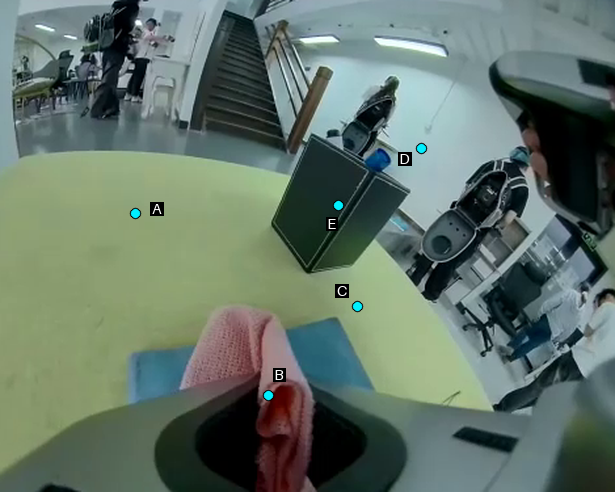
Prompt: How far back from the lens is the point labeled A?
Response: It's about 6.0 inches away.

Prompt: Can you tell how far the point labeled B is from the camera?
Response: Depth: 2.8 inches.

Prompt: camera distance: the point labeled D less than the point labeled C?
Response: No.

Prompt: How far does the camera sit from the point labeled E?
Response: Somewhere near 6.9 inches.

